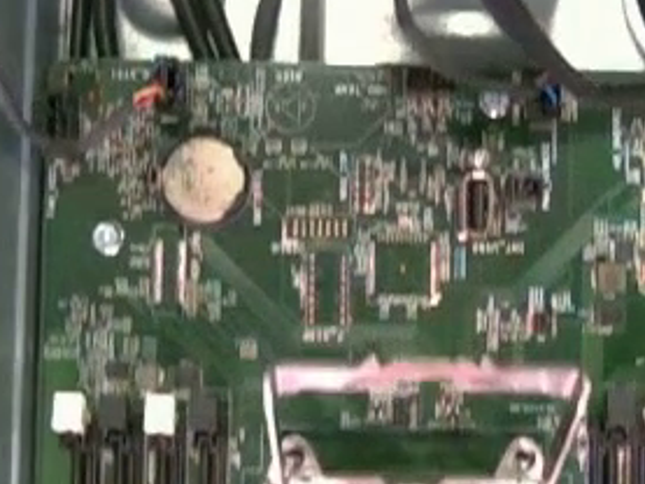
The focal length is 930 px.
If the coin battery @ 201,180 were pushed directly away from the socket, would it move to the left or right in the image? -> left
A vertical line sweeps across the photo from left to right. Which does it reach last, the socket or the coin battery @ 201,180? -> the socket
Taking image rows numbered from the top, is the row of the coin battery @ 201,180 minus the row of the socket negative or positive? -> negative
